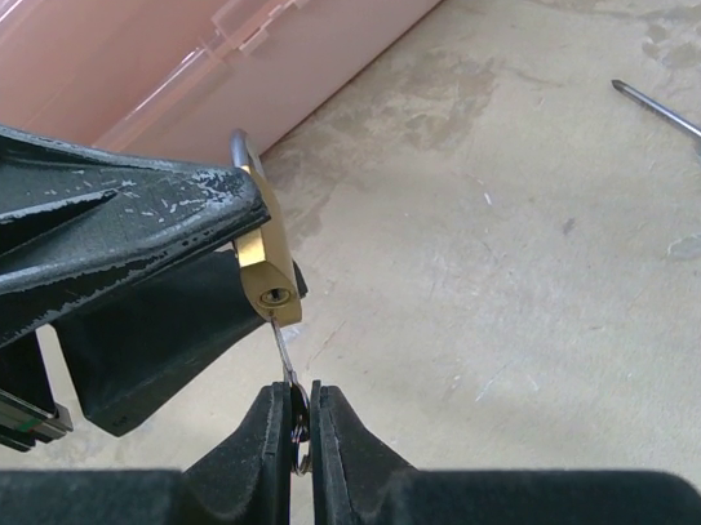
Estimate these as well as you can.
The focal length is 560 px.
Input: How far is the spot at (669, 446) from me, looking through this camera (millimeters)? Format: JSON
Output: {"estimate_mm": 270}
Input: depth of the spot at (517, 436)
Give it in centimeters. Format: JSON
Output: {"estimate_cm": 30.0}
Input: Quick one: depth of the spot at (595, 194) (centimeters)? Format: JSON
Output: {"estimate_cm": 33.6}
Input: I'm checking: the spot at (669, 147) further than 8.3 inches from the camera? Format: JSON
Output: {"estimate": true}
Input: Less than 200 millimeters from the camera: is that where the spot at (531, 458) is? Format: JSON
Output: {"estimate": false}
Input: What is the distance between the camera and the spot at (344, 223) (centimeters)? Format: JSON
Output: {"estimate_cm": 40.8}
